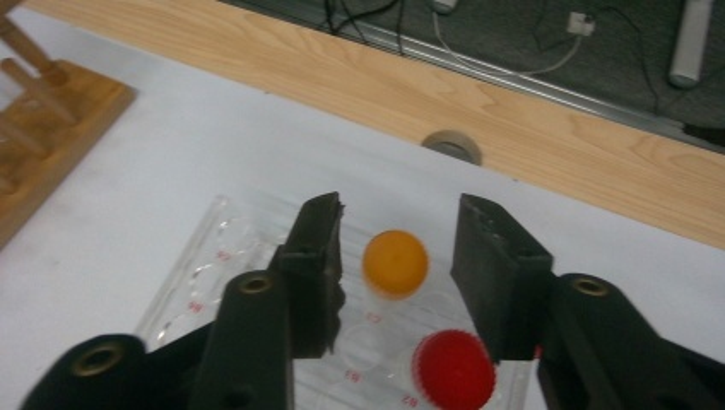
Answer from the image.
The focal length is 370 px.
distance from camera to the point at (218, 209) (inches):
6.9
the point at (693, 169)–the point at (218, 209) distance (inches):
13.6
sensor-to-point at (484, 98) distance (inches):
12.5
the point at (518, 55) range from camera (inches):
45.1
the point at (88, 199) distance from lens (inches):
10.2
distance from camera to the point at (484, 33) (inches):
46.9
